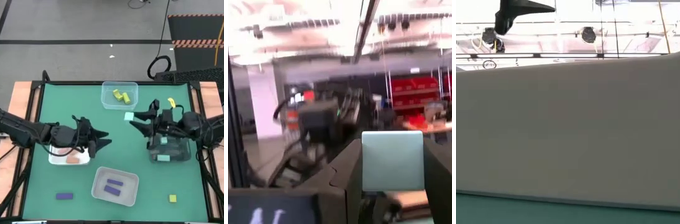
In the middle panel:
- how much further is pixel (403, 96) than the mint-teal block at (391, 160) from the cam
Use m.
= 4.10
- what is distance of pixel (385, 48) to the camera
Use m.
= 4.34
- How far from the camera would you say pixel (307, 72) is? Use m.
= 4.62
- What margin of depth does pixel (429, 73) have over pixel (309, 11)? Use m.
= 0.63
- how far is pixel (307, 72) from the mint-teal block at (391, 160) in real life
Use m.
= 4.67
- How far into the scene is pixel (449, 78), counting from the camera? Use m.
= 4.10
